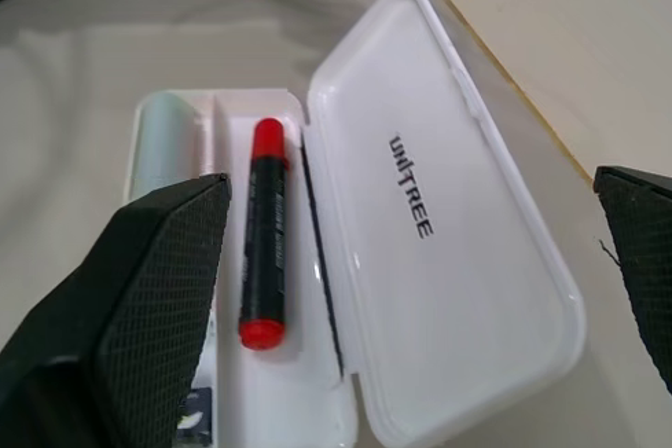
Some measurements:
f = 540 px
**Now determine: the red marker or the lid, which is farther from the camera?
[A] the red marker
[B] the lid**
[A]

